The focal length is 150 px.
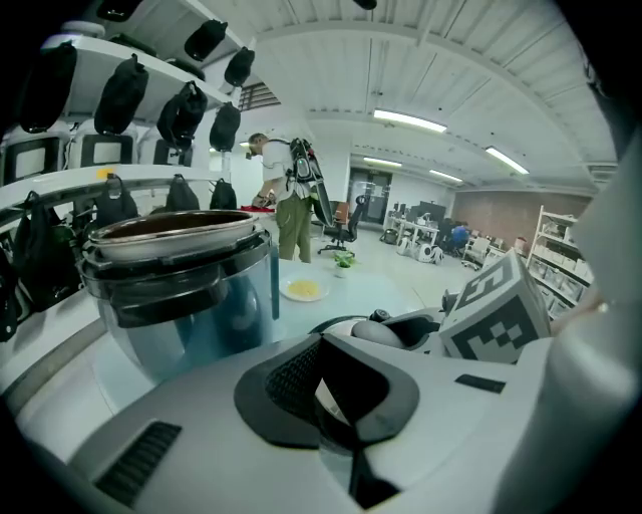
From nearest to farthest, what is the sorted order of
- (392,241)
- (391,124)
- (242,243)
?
1. (242,243)
2. (391,124)
3. (392,241)

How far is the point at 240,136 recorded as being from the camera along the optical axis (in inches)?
133.89

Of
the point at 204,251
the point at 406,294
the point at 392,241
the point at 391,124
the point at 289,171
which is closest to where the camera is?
the point at 204,251

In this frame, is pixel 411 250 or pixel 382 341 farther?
pixel 411 250

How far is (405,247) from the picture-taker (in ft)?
10.585

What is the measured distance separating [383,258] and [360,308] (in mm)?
2774

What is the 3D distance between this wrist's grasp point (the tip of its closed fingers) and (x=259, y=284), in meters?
0.098

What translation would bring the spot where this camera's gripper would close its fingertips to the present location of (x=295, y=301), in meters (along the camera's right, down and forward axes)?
(-0.071, 0.057, 0.269)

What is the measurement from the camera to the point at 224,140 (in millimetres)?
558

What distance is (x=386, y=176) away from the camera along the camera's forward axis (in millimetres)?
4443

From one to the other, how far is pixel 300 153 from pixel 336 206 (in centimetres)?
284.6

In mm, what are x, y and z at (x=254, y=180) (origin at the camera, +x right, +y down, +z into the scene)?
(-1906, -2288, 3924)

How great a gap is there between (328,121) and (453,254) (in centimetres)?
492.1

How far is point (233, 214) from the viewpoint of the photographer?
241mm

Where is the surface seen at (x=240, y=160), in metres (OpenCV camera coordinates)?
(-2.292, -2.847, 3.624)

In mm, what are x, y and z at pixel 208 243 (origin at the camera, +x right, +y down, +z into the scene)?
(-90, -12, 105)

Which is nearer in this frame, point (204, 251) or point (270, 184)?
point (204, 251)

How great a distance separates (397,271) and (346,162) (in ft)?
11.164

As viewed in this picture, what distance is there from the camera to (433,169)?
353.9 cm

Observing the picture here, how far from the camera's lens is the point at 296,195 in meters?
1.240

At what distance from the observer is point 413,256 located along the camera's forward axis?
3.141 m

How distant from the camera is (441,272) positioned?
2.512 metres

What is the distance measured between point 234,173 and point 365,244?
13.716ft

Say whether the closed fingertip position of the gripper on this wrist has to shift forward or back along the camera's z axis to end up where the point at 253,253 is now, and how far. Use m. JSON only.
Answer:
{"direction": "forward", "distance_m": 0.037}

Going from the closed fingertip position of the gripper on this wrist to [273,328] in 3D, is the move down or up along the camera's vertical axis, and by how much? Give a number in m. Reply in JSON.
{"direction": "down", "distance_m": 0.089}

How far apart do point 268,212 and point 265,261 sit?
4.614ft

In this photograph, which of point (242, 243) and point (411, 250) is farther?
point (411, 250)
